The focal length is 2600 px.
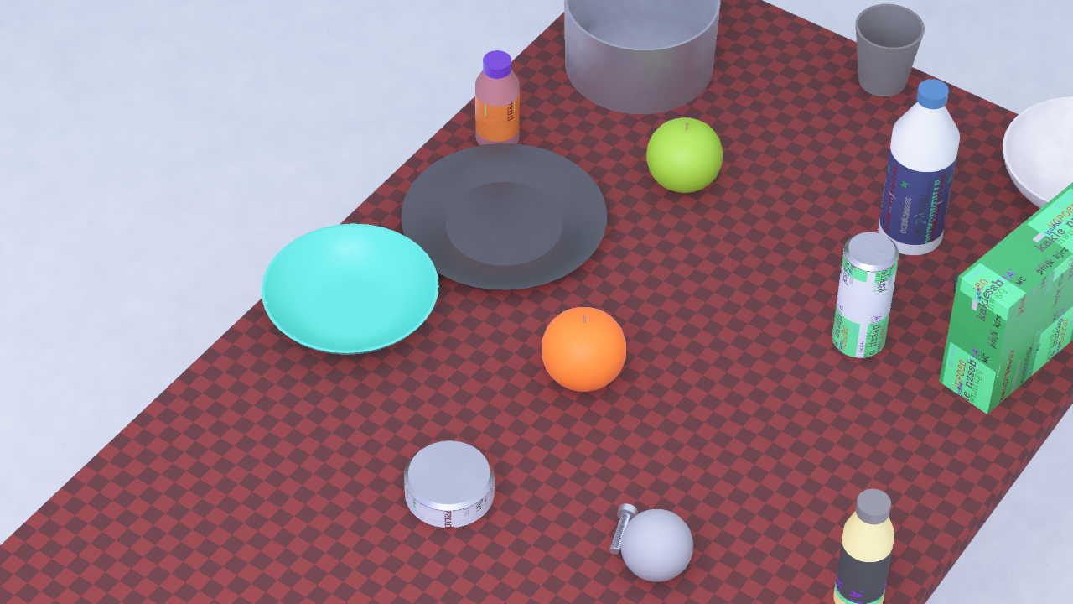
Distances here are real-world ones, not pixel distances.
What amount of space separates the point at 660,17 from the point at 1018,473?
2.365ft

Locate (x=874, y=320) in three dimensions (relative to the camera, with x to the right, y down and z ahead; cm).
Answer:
(33.2, 1.9, 255.3)

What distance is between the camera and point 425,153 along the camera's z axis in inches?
109.96

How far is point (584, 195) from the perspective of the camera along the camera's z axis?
2732 millimetres

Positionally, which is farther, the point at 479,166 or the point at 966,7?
the point at 966,7

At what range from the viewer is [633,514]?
96.16 inches

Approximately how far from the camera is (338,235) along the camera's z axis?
2667 millimetres

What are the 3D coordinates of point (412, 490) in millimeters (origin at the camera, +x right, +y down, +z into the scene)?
(-117, 176, 2436)

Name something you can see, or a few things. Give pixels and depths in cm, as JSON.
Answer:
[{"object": "can", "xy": [864, 294], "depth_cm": 252.4}, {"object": "cup", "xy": [887, 47], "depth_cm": 279.5}]

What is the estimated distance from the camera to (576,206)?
272.5 centimetres

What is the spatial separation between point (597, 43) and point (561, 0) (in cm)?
142.7

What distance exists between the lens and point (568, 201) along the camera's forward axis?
273.2 centimetres

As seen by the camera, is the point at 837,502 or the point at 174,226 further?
the point at 174,226

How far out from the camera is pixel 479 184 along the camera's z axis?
275.4 centimetres

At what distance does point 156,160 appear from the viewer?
393.3 centimetres

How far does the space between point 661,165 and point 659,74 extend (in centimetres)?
13.1

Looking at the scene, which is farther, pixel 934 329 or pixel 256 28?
pixel 256 28

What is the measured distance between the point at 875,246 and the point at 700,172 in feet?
0.857
